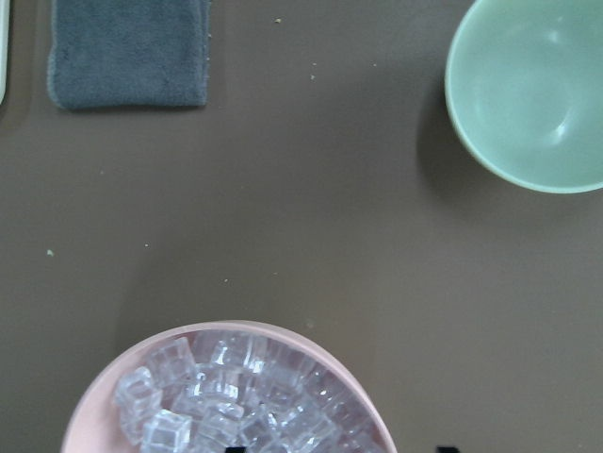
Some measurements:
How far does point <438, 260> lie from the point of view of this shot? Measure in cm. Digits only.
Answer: 31.8
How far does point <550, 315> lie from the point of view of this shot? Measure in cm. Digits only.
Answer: 31.0
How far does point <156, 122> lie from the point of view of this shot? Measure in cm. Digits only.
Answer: 34.3
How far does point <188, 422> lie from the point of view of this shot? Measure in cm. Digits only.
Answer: 28.3
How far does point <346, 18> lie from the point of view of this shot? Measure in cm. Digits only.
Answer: 32.1
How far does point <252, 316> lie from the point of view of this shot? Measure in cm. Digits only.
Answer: 33.8
